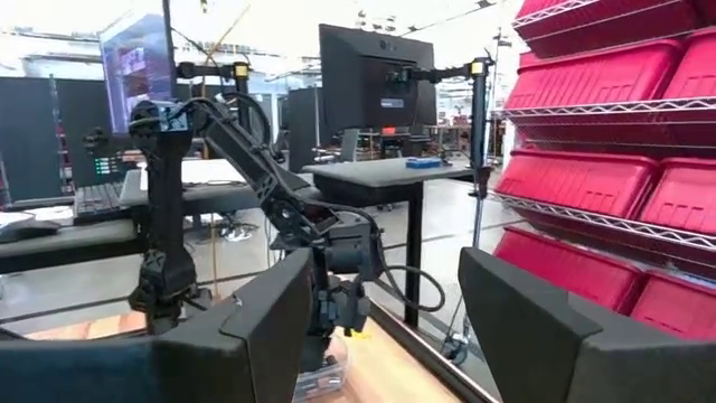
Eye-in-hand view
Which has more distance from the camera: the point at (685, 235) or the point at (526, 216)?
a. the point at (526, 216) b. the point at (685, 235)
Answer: a. the point at (526, 216)
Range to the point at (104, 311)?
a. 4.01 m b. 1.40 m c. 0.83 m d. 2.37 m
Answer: d. 2.37 m
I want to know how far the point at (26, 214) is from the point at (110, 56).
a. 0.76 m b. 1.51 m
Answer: a. 0.76 m
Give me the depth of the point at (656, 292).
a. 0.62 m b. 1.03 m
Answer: b. 1.03 m
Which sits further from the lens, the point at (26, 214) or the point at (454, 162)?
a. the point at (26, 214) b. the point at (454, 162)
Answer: b. the point at (454, 162)
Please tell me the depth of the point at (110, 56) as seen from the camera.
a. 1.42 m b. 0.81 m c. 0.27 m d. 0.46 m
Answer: a. 1.42 m
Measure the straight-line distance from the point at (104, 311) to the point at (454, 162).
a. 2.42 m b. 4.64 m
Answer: a. 2.42 m
